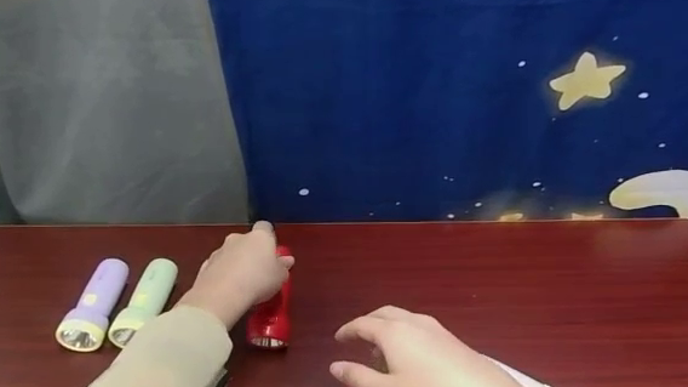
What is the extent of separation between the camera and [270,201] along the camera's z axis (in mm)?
716

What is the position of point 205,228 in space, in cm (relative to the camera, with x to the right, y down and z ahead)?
(-17.8, 5.1, 72.9)

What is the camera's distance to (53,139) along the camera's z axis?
2.221 ft

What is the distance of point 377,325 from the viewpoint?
406mm

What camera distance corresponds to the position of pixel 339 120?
63.8 centimetres

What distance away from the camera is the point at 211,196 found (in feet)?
2.310

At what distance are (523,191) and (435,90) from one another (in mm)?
204

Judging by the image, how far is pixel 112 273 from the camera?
621 mm

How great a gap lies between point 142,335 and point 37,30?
387mm

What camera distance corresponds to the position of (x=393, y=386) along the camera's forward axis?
369 mm

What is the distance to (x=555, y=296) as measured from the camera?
0.651 meters

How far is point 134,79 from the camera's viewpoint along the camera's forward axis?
0.609 m

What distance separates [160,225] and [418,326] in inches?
18.28

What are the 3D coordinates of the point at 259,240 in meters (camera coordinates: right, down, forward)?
(-0.080, 0.050, 0.537)

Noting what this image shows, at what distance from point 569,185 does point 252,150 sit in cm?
39.6

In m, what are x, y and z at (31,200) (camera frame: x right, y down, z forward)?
(-0.407, 0.011, 0.743)
